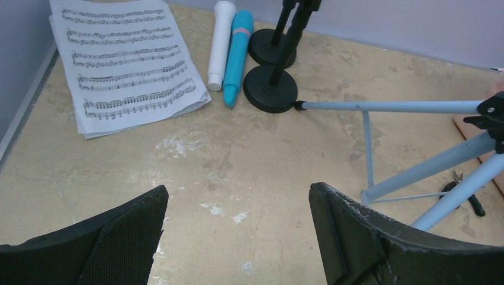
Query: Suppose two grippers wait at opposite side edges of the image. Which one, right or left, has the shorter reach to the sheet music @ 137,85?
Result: left
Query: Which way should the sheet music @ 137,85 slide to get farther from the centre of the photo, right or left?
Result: left
